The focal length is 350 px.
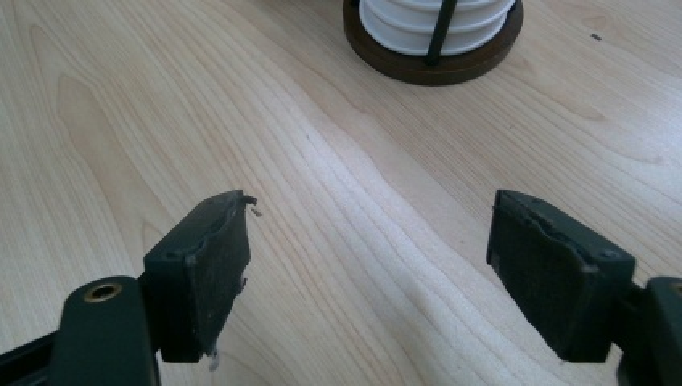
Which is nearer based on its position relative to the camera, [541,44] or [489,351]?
[489,351]

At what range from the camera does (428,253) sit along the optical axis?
0.16 meters

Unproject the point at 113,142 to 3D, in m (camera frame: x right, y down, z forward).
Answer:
(-0.128, -0.029, 0.197)

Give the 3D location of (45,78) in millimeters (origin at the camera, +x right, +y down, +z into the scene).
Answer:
(-186, -74, 220)

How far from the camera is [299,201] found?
0.17m

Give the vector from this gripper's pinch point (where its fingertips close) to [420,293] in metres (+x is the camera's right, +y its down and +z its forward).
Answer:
(0.027, 0.036, 0.041)

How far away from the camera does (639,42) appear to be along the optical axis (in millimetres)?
205

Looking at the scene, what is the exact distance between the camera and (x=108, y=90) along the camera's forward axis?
0.697ft

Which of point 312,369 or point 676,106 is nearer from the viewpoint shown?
point 312,369

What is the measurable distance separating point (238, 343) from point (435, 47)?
6.73 inches

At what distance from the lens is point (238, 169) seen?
185 millimetres

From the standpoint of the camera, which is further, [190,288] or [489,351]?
[489,351]

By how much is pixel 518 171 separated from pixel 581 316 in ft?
0.40

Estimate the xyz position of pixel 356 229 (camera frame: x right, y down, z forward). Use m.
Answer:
(0.008, 0.017, 0.168)

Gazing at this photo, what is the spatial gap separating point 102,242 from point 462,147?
18.9 cm

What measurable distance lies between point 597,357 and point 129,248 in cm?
18.5

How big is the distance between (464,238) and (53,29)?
296mm

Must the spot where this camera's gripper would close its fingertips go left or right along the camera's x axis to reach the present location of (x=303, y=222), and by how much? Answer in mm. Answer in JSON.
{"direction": "left", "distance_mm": 27}

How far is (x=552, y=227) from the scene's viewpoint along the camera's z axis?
7.6 cm

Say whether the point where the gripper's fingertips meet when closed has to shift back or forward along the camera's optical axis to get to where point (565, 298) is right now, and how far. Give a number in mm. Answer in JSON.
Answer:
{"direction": "back", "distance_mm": 41}

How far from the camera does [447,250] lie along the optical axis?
16.1cm

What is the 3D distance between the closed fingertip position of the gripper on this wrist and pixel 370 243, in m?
0.06

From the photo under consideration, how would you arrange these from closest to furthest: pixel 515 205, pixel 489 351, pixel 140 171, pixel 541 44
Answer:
pixel 515 205 → pixel 489 351 → pixel 140 171 → pixel 541 44

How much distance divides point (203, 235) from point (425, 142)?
139 millimetres

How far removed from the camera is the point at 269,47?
219 millimetres

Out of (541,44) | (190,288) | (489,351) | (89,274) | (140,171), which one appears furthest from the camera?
(541,44)

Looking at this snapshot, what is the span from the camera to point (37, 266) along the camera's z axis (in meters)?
0.17
